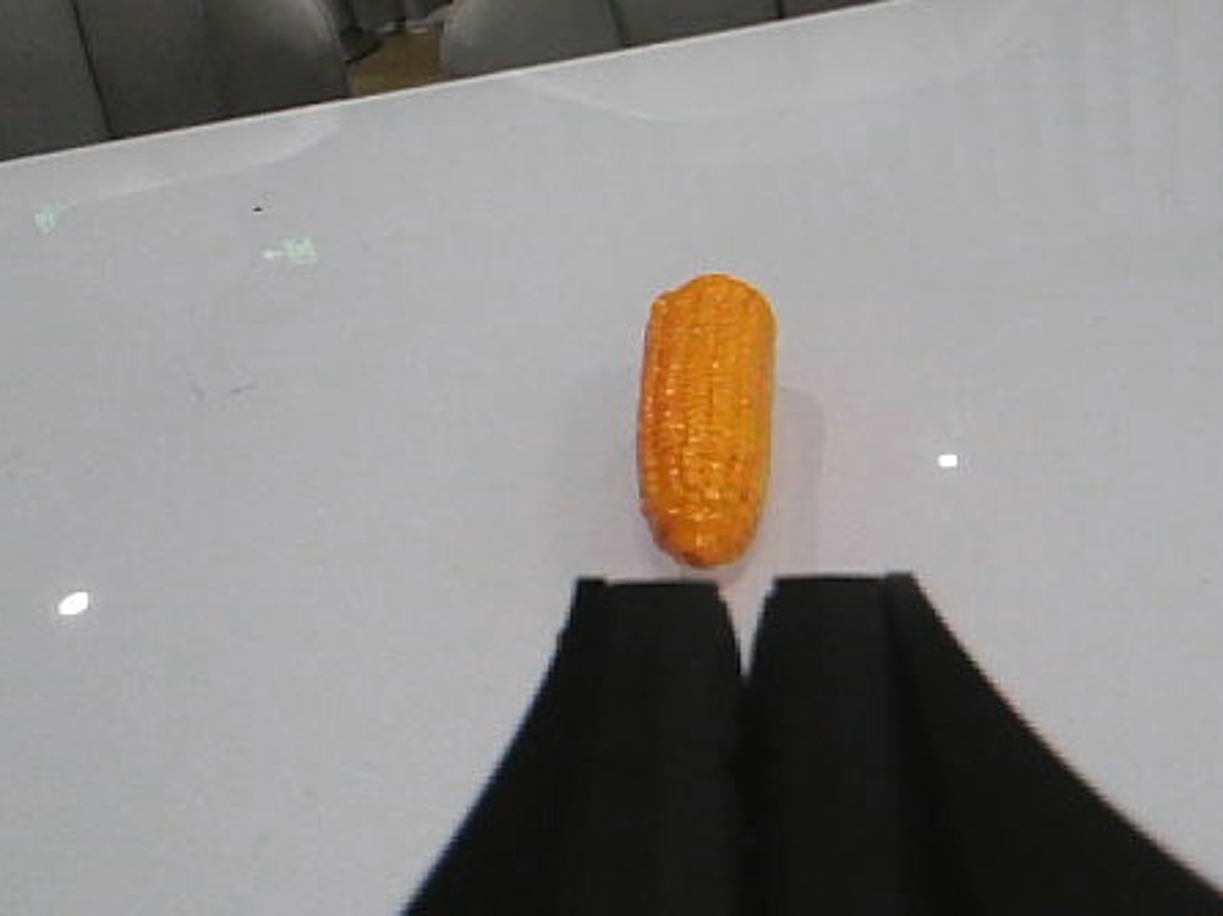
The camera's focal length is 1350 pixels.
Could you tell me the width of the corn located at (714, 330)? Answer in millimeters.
Just about 40 mm.
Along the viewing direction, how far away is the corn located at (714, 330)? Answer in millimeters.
The corn located at (714, 330) sits about 446 mm away.
